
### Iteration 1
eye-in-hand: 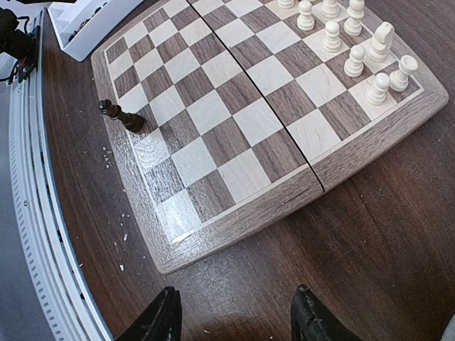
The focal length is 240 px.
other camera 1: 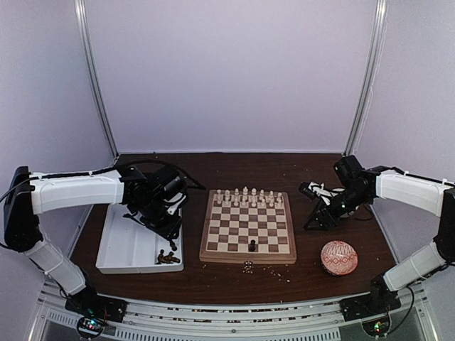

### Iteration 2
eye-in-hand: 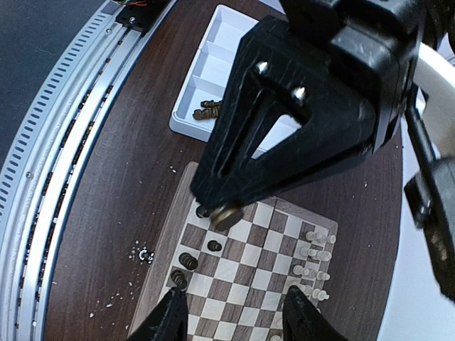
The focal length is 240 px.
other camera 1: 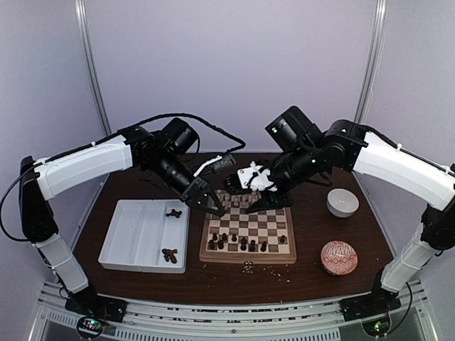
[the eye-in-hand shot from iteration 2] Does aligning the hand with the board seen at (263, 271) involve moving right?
yes
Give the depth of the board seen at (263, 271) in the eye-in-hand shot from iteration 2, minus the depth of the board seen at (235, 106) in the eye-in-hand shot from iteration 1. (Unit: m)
0.150 m
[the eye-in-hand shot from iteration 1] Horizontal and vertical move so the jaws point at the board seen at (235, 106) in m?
right by 0.001 m and up by 0.057 m
